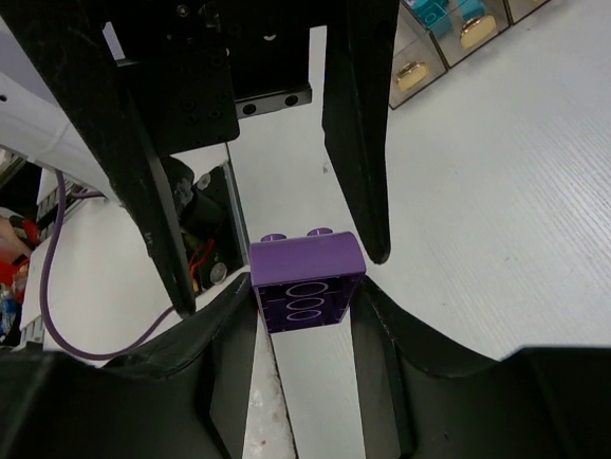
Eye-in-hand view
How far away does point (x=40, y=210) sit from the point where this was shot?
Roughly 1026 mm.

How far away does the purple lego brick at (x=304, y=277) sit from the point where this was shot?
Roughly 114 mm.

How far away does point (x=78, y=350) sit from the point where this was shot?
Roughly 699 mm.

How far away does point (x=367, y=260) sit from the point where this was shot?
Roughly 448 mm.

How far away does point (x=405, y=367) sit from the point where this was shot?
Roughly 70 mm.

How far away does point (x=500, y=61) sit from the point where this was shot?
Roughly 447 mm.

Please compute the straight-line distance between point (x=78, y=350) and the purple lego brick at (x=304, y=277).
Roughly 724 mm.

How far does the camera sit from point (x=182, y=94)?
Roughly 160 mm.

